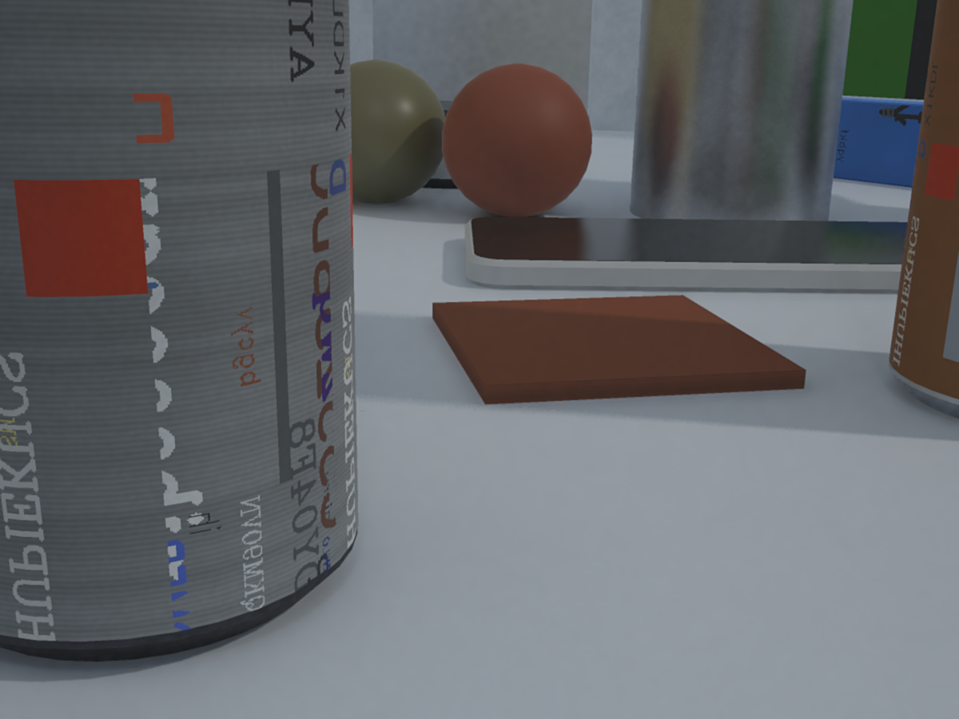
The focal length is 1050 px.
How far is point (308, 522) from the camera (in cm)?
11.8
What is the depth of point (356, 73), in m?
0.405
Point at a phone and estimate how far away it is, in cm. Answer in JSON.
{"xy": [684, 255], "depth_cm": 29.4}
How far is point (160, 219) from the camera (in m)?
0.098
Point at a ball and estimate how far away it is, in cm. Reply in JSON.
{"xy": [392, 131], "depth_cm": 39.9}
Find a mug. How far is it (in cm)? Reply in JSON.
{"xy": [738, 109], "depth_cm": 37.2}
